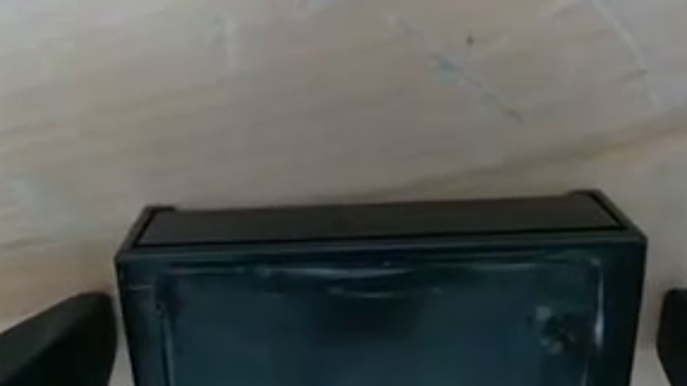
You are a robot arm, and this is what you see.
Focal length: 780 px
Prompt: Tell me the distance between the camera and the surface at (527, 169). Tell me briefly.
Response: About 10.3 cm.

Prompt: Tell me the distance between the camera and the surface at (154, 190). Tell me briefly.
Response: About 10.3 cm.

Prompt: Tell me the distance between the camera and the surface at (333, 133). Tell me briefly.
Response: About 10.1 cm.

Prompt: Tell me the distance between the camera and the surface at (125, 214). Tell me briefly.
Response: About 10.4 cm.

Prompt: Tell me the distance between the camera and the surface at (29, 22). Tell me briefly.
Response: About 9.5 cm.

Prompt: Tell me the distance between the camera and the surface at (286, 310). Tell me briefly.
Response: About 9.3 cm.

Prompt: From the camera, how far is the surface at (417, 166)? Tell me briefly.
Response: Looks like 10.3 cm.

Prompt: In the actual world, the surface at (286, 310) is how far from the surface at (527, 169)? Tell me briefly.
Response: Approximately 3.7 cm.

